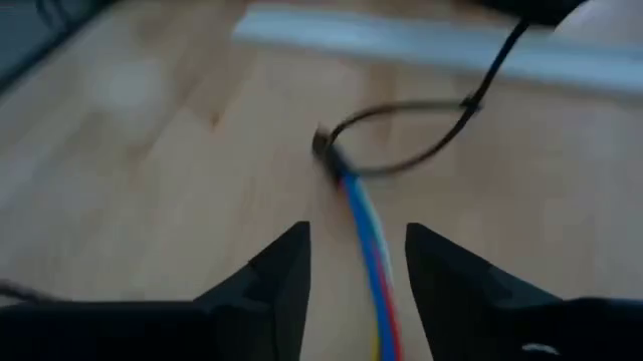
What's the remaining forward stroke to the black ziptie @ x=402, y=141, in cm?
12.8 centimetres.
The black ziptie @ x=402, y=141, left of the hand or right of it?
Right.
